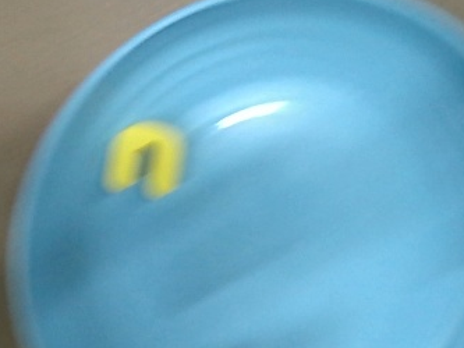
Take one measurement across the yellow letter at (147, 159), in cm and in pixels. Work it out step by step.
True size ~ 2.6 cm
Opposite edges: (109, 152), (181, 165)
Size in the image = sqrt((181 - 109)**2 + (165 - 152)**2) = 73 px
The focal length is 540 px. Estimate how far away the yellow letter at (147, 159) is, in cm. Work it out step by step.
Distance from the camera = focal length * true size / size in the image = 540 * 2.6 / 73 = 19.2 cm
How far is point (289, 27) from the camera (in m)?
0.188
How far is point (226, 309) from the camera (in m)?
0.215
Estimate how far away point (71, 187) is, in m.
0.189
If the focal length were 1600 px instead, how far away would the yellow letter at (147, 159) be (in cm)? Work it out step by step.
Distance from the camera = focal length * true size / size in the image = 1600 * 2.6 / 73 = 57.0 cm
